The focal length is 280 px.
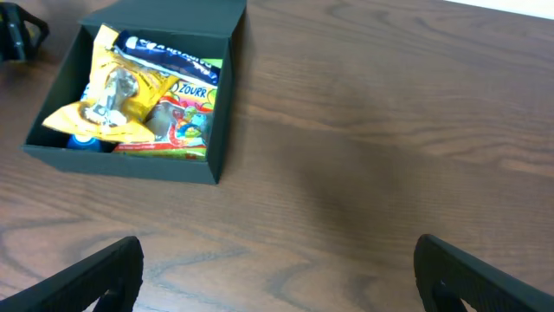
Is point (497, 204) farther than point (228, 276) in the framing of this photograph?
Yes

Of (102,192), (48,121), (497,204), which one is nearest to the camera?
(48,121)

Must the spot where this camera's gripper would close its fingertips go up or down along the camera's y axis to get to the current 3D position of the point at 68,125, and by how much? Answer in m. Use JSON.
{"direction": "up", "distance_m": 0.067}

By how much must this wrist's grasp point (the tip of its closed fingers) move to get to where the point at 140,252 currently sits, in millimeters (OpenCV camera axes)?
(-47, -1, 3)

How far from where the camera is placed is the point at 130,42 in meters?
0.352

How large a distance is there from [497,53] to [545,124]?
14.7 cm

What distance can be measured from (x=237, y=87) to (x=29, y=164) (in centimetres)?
29.4

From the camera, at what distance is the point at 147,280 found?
316 millimetres

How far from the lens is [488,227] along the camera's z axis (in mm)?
365

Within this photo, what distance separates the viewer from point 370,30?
496mm

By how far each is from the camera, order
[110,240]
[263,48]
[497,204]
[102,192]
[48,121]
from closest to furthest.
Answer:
1. [48,121]
2. [110,240]
3. [102,192]
4. [497,204]
5. [263,48]

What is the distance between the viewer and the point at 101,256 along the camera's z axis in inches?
3.05

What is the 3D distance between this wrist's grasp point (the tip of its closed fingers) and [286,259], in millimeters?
256

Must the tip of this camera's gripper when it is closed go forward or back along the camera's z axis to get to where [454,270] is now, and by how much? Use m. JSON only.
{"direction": "back", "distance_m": 0.022}

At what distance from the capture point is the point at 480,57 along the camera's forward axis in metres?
0.487

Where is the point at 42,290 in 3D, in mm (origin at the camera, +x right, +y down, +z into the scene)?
(-51, 30, 62)

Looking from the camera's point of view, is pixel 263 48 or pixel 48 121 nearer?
pixel 48 121

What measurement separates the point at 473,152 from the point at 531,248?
0.138 m

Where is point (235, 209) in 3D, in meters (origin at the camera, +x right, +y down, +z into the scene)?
(-0.050, 0.069, 0.354)

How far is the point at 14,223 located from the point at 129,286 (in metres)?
0.361

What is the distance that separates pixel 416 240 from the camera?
0.353m

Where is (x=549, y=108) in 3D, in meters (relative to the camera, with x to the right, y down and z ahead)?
(0.445, -0.074, 0.451)

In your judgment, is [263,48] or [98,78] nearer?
[98,78]

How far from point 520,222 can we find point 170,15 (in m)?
0.568

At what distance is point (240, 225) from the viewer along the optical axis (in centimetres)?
34.7

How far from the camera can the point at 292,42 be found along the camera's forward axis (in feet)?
1.551

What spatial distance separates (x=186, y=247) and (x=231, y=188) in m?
0.088
